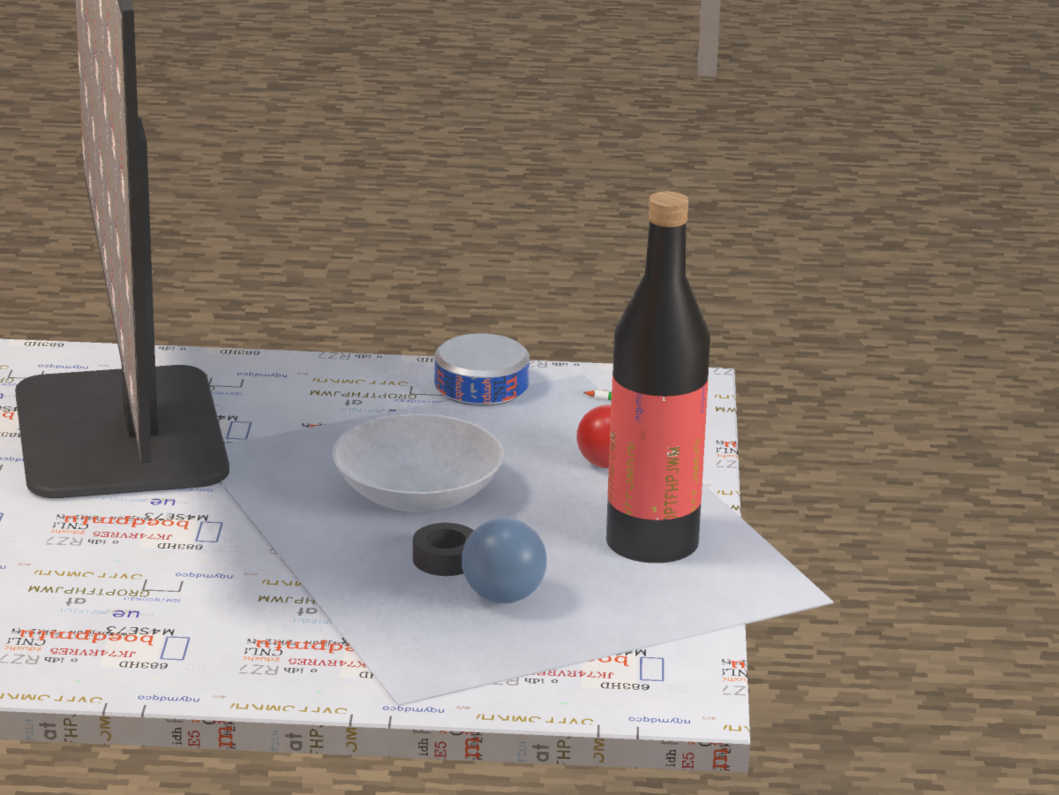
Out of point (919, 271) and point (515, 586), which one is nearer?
point (515, 586)

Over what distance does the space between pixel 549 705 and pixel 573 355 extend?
250.5cm

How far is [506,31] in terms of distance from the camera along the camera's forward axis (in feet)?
19.72

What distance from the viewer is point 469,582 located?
89.23 inches

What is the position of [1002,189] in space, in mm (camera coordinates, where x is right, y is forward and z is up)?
(861, 5306, 378)

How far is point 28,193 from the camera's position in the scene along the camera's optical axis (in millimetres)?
5185

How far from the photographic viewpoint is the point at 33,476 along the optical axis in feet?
7.97

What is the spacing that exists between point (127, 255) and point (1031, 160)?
3.50 metres

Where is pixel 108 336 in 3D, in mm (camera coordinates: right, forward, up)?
(-674, 4664, 97)

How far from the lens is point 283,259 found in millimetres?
4953

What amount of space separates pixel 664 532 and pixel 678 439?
3.27 inches

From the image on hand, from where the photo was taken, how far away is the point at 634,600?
2.29 metres

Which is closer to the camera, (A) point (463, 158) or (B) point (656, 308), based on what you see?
(B) point (656, 308)

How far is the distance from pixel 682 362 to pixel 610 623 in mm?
210

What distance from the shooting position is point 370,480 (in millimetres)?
2446

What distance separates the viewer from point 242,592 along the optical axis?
7.518 feet

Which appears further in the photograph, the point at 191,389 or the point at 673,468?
the point at 191,389
